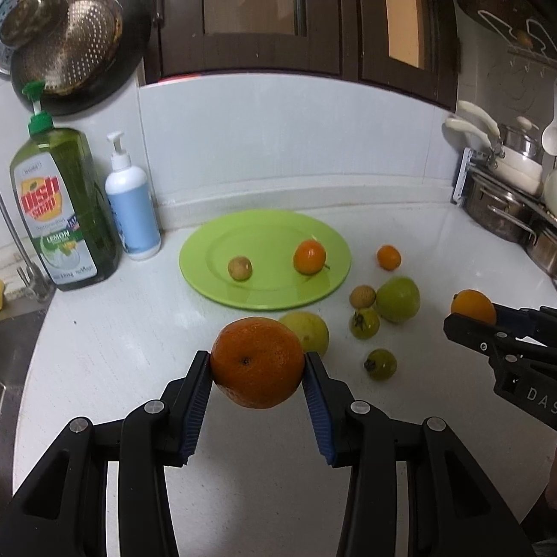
Input: Suppose the image were accidentally flipped left-to-right. On which side of centre would the green dish soap bottle located at 61,202 then be, left or right?
Output: Right
Input: Pushing the orange located at 256,356 over toward the green dish soap bottle located at 61,202: left or right, camera view?
Output: Left
Input: If a loop walks image rows from top to bottom, which of the green dish soap bottle located at 61,202 or the orange located at 256,356 does it hit last?
Output: The orange
Input: Suppose a depth sensor read the green dish soap bottle located at 61,202 as exactly as far away as the orange located at 256,356, and the reading for the orange located at 256,356 was accurate. Was the reading for the green dish soap bottle located at 61,202 too low or too high?
Output: Too low
